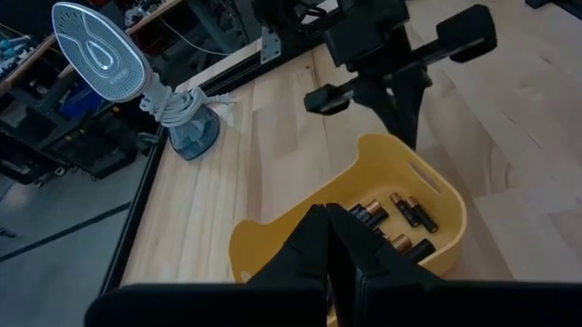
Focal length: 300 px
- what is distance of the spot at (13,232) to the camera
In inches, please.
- 126.8 inches or so.
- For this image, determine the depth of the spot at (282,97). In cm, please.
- I'd say 58.1 centimetres.
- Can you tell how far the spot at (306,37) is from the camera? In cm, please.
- It's 63.2 centimetres away.
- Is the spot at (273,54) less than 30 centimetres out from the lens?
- No
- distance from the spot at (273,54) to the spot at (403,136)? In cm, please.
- Around 44.2 centimetres.
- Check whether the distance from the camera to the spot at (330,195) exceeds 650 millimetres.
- No
